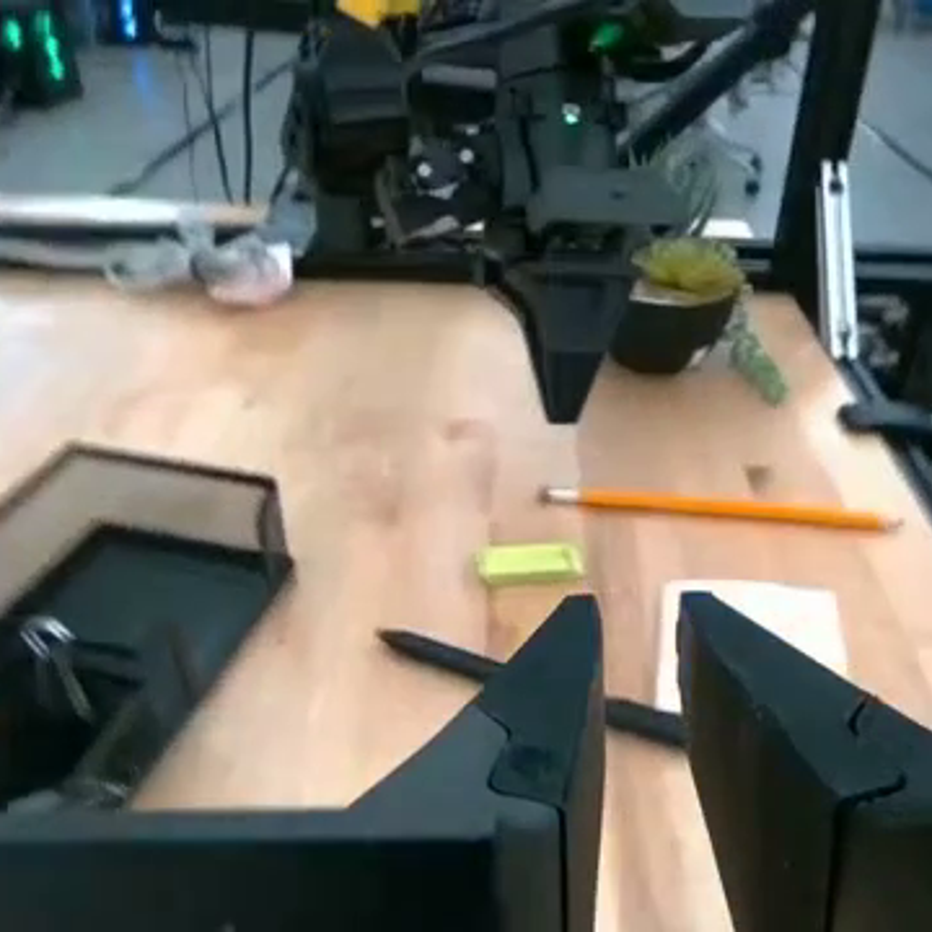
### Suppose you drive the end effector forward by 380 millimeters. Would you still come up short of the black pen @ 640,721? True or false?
False

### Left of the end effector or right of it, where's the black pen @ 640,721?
right

